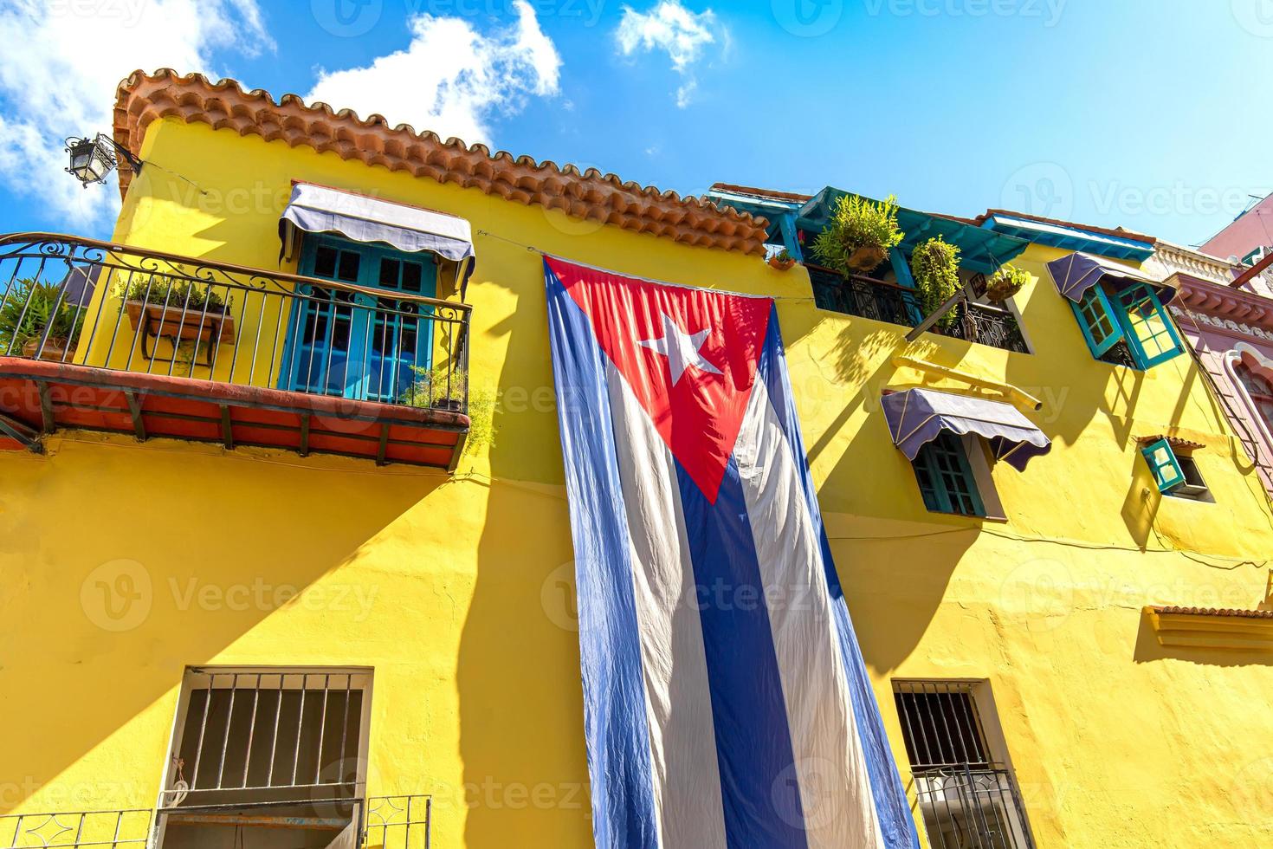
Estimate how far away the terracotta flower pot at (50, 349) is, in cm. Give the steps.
Edge pixels: (22, 346), (74, 352)
Actual size ~ 37.3 cm
Size in pixels = sqrt((74 - 22)**2 + (352 - 346)**2) = 52 px
Focal length ~ 790 px
Distance = focal length * actual size / size in pixels = 790 * 37.3 / 52 = 566.7 cm
